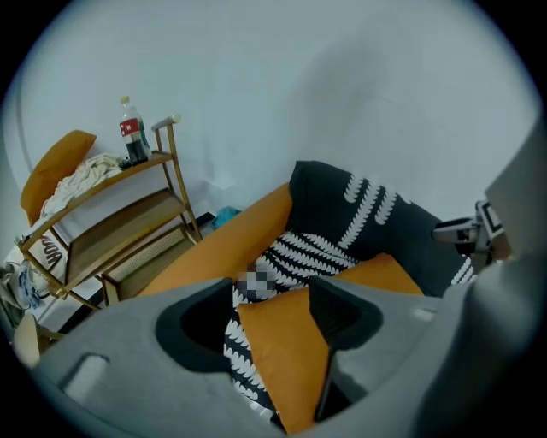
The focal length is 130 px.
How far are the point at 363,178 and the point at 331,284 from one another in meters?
0.469

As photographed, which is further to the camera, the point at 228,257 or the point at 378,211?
the point at 378,211

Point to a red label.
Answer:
(130, 132)

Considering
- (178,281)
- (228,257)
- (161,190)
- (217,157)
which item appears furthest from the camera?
(217,157)

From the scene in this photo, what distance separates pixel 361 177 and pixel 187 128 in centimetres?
91.8

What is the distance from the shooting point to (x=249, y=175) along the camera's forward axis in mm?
663

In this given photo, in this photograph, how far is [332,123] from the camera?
1.215ft

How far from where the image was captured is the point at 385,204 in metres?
0.357

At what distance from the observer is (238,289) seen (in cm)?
31.0

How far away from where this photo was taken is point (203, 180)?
868 millimetres

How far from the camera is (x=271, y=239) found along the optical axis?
1.437 ft

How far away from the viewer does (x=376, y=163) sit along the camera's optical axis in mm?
359

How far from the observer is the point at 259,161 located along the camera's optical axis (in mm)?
598

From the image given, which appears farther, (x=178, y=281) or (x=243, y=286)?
(x=243, y=286)

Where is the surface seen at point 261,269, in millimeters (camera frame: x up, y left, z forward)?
(-156, 40, 362)

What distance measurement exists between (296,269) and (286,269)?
3.9 centimetres

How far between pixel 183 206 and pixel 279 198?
0.416 metres

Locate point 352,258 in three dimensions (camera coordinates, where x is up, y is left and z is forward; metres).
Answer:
(-0.167, -0.307, 0.454)
